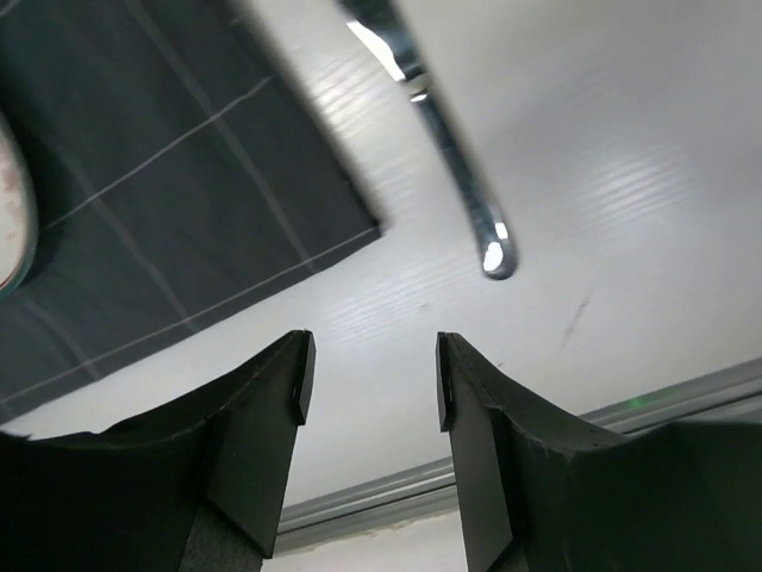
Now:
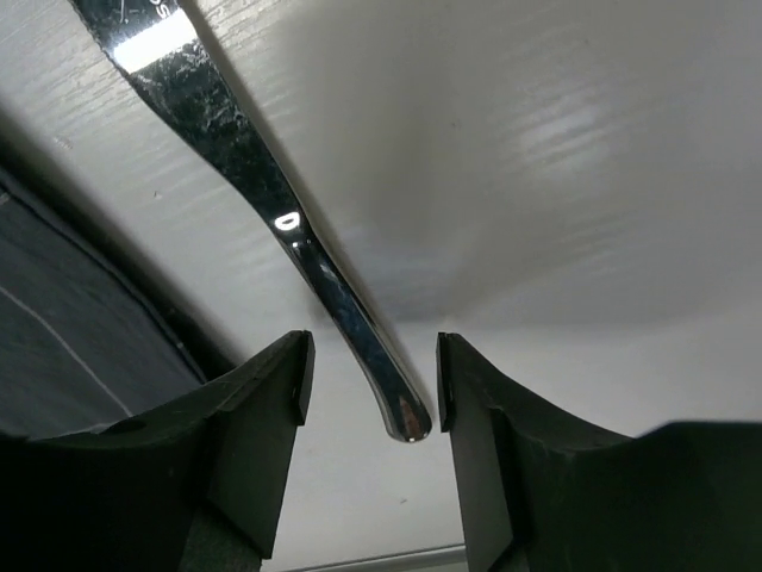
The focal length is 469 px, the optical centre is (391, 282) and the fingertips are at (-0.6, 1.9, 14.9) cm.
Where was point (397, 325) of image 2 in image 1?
[488, 163]
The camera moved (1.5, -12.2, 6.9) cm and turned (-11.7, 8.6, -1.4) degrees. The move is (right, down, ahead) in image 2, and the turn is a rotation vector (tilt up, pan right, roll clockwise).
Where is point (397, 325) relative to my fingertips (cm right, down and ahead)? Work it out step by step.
Match in image 1: (488, 163)
Lens distortion: small
Corrected for the turn = (488, 163) rotated by (11.7, -8.6, 1.4) degrees = (425, 59)
Disparity in y = 59 - 325 = -266 px
Pixels from centre = 59 - 282 = -223 px
Depth = (focal length * move down - pixels from centre * move ahead) / disparity = (469 * (-12.2) - (-223) * 6.9) / (-266) = (-5721.8 - (-1538.7)) / (-266) = -4183.1 / (-266) = 15.7 cm
Right of the camera = (x - centre x) * depth / focal length = (397 - 391) * 15.7 / 469 = 0.2 cm
Down from the camera = (y - centre y) * depth / focal length = (325 - 282) * 15.7 / 469 = 1.4 cm
From the fingertips = (right, down, depth) - fingertips = (0.2, 1.4, 15.7) - (-0.6, 1.9, 14.9) = (0.8, -0.5, 0.8) cm
Between the fingers? maybe
